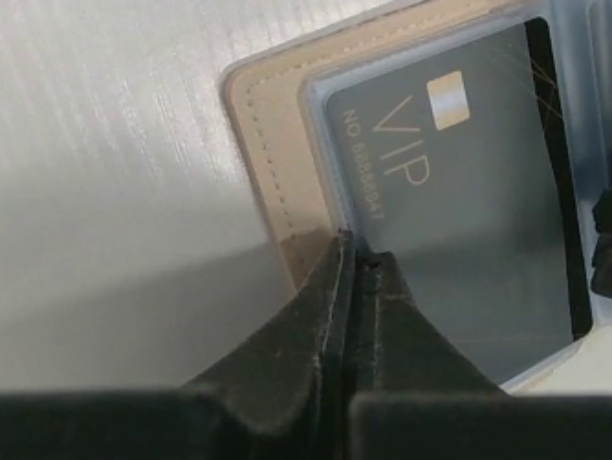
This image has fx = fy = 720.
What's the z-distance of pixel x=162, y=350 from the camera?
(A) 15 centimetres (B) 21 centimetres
(A) 15 centimetres
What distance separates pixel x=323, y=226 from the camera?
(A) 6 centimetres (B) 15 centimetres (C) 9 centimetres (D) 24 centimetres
(B) 15 centimetres
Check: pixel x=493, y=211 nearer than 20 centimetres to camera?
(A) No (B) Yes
(B) Yes
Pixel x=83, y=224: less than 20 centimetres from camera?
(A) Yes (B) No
(A) Yes
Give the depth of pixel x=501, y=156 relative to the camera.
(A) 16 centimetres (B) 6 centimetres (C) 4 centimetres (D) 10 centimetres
(A) 16 centimetres
